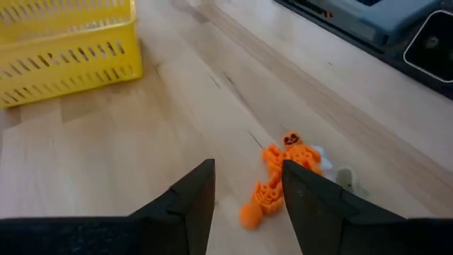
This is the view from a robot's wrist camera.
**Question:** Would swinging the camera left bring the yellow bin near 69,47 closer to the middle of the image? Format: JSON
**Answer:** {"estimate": "yes"}

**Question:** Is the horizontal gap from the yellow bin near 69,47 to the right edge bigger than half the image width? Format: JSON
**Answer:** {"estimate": "yes"}

